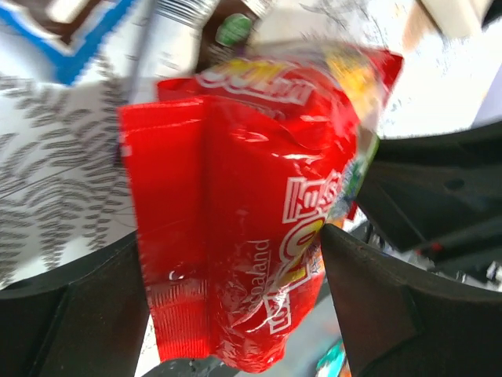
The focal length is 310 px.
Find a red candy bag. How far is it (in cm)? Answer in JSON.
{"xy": [239, 162], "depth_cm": 9.3}
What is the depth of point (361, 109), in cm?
12.4
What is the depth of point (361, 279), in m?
0.094
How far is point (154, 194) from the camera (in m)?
0.097
